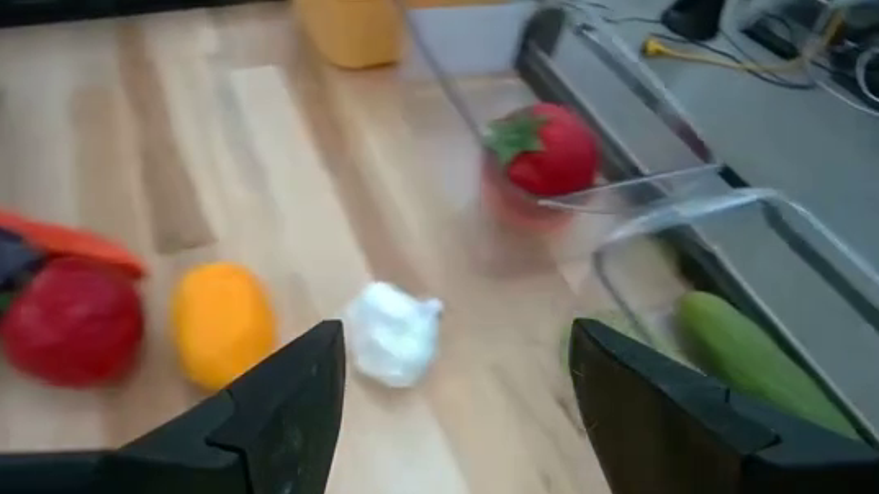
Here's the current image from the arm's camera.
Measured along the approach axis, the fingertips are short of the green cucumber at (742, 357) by 18.8 centimeters.
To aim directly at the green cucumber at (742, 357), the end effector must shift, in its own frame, down.
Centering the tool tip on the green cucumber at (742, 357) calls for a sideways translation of 19.5 centimeters to the right.
